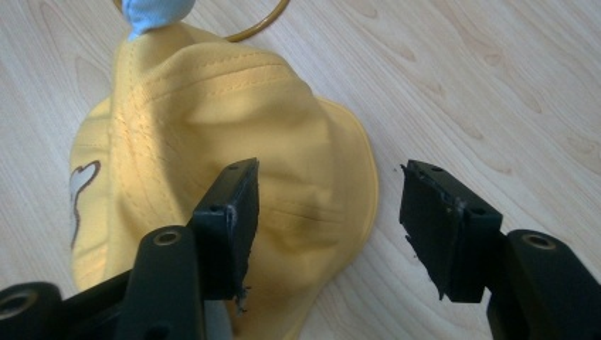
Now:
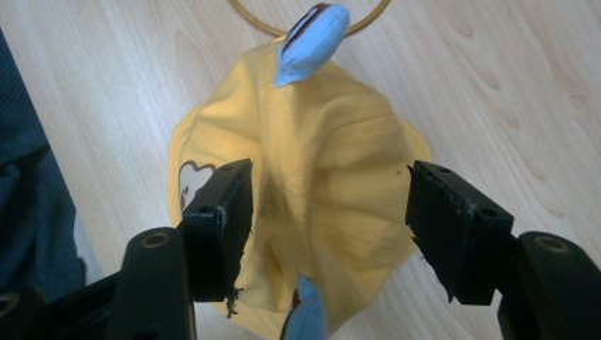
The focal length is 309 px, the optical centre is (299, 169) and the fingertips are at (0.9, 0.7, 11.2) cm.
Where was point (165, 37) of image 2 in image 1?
[63, 64]
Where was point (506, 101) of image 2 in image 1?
[425, 70]
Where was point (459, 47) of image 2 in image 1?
[367, 28]
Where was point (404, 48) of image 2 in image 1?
[313, 37]
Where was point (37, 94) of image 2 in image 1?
out of view
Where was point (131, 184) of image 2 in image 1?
[32, 224]
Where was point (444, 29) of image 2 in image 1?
[349, 14]
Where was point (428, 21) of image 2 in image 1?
[332, 9]
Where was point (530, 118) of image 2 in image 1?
[453, 82]
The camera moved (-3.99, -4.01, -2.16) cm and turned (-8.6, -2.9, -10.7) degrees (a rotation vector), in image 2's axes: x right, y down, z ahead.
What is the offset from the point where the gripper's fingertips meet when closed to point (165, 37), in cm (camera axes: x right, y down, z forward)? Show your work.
Same point in image 1: (63, 64)
Lens distortion: small
With the camera's turn undone = (63, 64) rotated by (8.6, 2.9, 10.7) degrees = (99, -29)
Shift in x = 99 − 165 = -66 px
Pixels from centre = 99 − 299 = -200 px
Depth = (focal length × move right − pixels from centre × move ahead) ÷ shift = (309 × (-3.99) − (-200) × (-2.16)) ÷ (-66) = (-1232.91 − 432) ÷ (-66) = -1664.91 ÷ (-66) = 25.2 cm
Right of the camera ≈ -11.1 cm
Down from the camera ≈ -10.9 cm
Offset = (right, down, depth) − fingertips = (-11.1, -10.9, 25.2) − (0.9, 0.7, 11.2) = (-12.0, -11.6, 14.0) cm
If I closed now, would that point be between the fingertips? no
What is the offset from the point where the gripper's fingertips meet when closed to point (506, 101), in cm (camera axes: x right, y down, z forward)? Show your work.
Same point in image 1: (425, 70)
Lens distortion: small
With the camera's turn undone = (425, 70) rotated by (8.6, 2.9, 10.7) degrees = (474, 42)
Shift in y = 42 − 101 = -59 px
Pixels from centre = 42 − 169 = -127 px
Depth = (focal length × move down − pixels from centre × move ahead) ÷ shift = (309 × (-4.01) − (-127) × (-2.16)) ÷ (-59) = (-1239.09 − 274.32) ÷ (-59) = -1513.41 ÷ (-59) = 25.7 cm
Right of the camera ≈ 17.4 cm
Down from the camera ≈ -5.7 cm
Offset = (right, down, depth) − fingertips = (17.4, -5.7, 25.7) − (0.9, 0.7, 11.2) = (16.5, -6.4, 14.5) cm
If I closed now, would that point be between the fingertips? no
